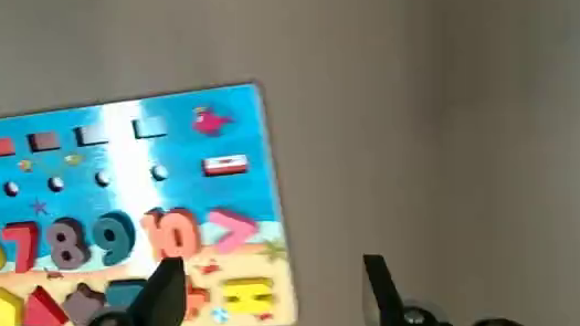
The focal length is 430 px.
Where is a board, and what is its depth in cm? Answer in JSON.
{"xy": [234, 111], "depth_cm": 28.6}
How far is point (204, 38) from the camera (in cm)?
28.2
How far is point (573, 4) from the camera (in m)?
0.25
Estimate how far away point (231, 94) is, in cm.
28.4
